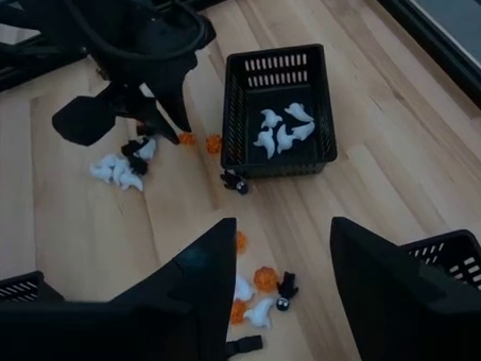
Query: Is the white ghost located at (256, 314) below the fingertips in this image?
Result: yes
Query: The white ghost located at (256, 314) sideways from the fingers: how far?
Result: left 0.8 centimetres
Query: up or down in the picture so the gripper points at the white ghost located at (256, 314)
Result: down
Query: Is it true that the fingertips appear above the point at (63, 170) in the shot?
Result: no
